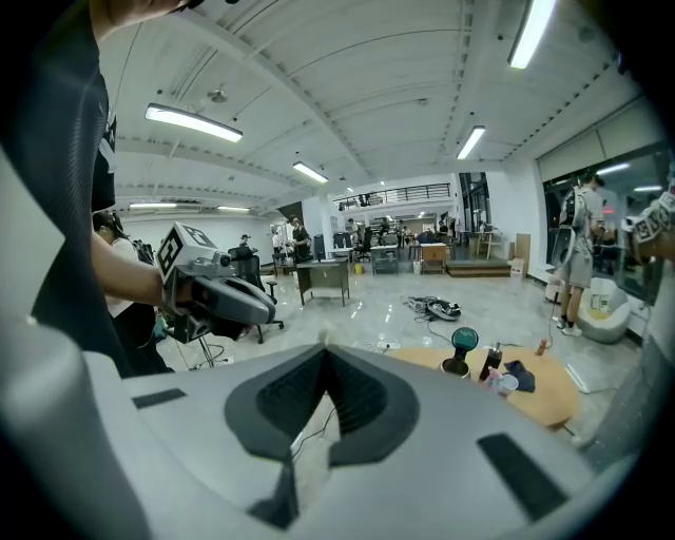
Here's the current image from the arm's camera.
### The surface at (256, 137) is it farther from camera than the surface at (252, 156)?
A: No
B: Yes
A

### how far is it the surface at (432, 341) to the surface at (416, 308)
A: 39cm
B: 72cm
B

### The surface at (459, 192) or the surface at (432, 341): which one is farther away from the camera?
A: the surface at (432, 341)
B: the surface at (459, 192)
B

### is the surface at (329, 252) more distant from the lens than the surface at (416, 308)
A: Yes
B: No
A

